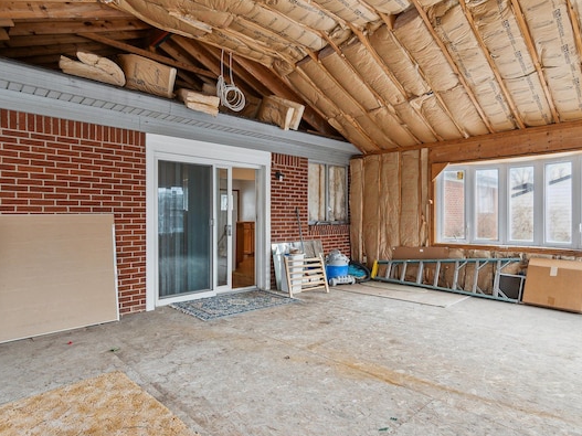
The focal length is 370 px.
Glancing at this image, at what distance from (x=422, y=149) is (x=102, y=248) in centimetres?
529

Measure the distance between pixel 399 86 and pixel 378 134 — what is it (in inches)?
57.7

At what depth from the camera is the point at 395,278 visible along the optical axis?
6.84 m

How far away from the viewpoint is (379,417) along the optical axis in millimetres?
2296

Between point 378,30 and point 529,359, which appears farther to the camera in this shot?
point 378,30

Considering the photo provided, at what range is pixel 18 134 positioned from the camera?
4.08 m

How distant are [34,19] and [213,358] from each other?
13.9ft

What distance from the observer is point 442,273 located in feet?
20.7

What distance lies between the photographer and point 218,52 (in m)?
5.45

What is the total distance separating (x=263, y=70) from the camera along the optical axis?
5929mm

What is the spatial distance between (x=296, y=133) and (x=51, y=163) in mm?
3453

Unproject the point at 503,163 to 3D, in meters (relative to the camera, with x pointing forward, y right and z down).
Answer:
(5.78, 3.43, -0.88)

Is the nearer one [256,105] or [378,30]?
[378,30]

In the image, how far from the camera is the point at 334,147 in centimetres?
697

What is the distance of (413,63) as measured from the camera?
15.1 feet

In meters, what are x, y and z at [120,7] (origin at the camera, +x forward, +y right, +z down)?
(4.06, -1.83, -2.28)

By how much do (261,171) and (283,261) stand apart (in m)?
1.56

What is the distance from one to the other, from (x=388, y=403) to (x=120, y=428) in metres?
1.70

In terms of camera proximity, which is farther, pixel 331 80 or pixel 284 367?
pixel 331 80

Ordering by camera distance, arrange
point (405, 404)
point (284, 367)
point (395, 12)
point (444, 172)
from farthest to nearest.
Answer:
point (444, 172) > point (395, 12) > point (284, 367) > point (405, 404)

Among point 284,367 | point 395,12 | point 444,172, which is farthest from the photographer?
point 444,172

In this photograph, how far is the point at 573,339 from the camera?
3.69 m

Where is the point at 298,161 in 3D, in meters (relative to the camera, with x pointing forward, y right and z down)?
(6.76, 0.15, -1.04)
